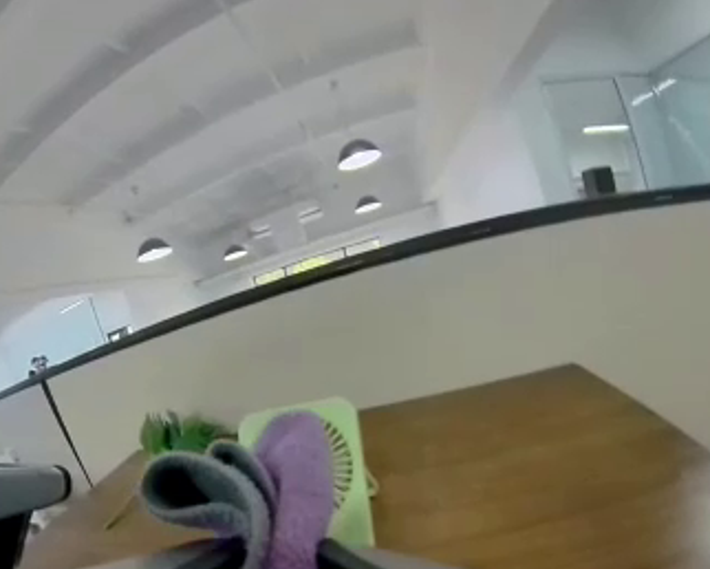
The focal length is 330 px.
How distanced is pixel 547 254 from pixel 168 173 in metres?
5.23

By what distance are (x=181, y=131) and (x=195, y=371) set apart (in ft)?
14.38

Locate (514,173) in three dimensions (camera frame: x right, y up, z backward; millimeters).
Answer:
(1617, 1164, -3401)

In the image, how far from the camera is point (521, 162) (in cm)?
324.3

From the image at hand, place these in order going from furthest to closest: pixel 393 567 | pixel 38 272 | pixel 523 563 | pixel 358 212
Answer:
pixel 358 212 → pixel 38 272 → pixel 523 563 → pixel 393 567

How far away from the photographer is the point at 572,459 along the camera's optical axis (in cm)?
31.8

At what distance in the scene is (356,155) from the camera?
12.815ft

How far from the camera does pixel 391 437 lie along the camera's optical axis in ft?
1.54

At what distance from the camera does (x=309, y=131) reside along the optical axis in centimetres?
486.8

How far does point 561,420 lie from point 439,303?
10.55 inches

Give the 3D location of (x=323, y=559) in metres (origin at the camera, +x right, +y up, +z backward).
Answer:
(-0.006, -0.076, -0.073)

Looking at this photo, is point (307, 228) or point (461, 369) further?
point (307, 228)

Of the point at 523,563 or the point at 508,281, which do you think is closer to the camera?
the point at 523,563

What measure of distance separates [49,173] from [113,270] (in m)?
2.04

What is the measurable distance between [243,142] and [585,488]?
518.6cm

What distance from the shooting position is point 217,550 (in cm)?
6.9

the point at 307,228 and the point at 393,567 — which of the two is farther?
the point at 307,228

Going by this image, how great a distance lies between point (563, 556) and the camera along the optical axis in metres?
0.20

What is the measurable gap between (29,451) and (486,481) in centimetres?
130.3

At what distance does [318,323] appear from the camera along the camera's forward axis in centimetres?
60.2

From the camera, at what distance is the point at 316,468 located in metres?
0.10

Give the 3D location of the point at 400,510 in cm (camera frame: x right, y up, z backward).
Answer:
(5.8, -23.5, -30.3)

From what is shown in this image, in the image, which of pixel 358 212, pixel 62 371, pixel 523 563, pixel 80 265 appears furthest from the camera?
pixel 358 212
